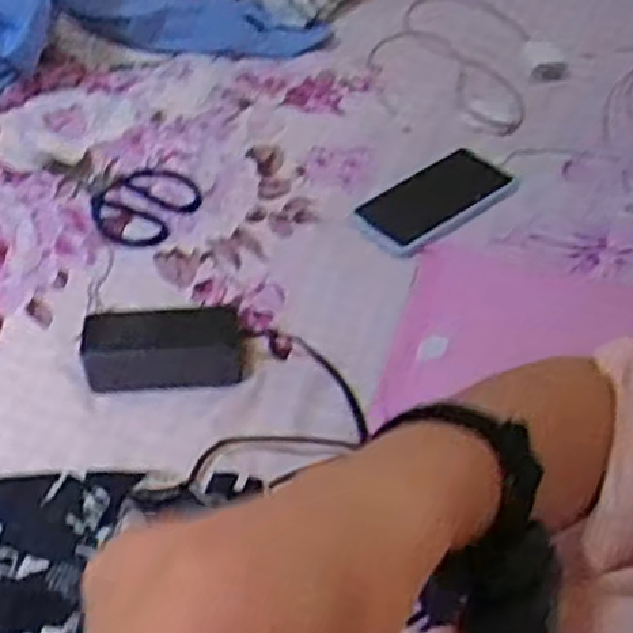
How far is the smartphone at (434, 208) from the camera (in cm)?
90.6
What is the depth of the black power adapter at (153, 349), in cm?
77.5
